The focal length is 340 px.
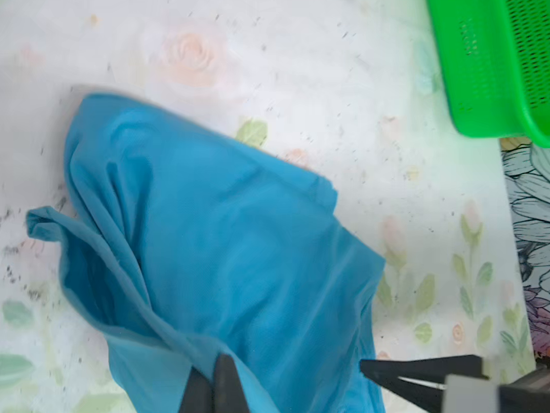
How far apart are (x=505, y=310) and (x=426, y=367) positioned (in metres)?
0.405

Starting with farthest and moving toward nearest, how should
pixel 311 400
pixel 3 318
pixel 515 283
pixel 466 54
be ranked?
1. pixel 515 283
2. pixel 466 54
3. pixel 311 400
4. pixel 3 318

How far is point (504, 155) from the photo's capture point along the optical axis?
0.724 m

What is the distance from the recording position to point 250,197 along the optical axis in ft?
1.009

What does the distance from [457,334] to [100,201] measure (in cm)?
48.1

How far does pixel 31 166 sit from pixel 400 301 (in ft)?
1.345

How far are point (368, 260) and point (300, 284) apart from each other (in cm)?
9.1

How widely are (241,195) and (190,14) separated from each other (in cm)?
16.6

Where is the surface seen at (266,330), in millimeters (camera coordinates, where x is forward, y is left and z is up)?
(300, 11, -96)

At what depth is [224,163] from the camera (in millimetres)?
295

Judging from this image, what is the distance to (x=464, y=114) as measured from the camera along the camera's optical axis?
0.548 meters

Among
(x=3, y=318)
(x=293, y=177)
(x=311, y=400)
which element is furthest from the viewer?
(x=293, y=177)

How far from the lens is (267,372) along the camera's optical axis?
0.969 ft

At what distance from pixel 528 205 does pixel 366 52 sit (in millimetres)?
442

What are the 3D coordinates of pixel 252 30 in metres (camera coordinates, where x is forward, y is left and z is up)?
(0.350, 0.025, 0.171)

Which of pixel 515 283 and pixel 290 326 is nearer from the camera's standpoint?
pixel 290 326

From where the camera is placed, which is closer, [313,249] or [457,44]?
[313,249]

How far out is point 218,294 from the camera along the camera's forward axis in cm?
28.1

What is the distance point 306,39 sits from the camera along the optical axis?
15.60 inches

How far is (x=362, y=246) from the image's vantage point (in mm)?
384

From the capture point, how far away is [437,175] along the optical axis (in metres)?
0.528

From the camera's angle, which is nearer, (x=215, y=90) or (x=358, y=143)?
(x=215, y=90)

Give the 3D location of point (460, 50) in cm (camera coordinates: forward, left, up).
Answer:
(53.1, -25.5, 20.9)
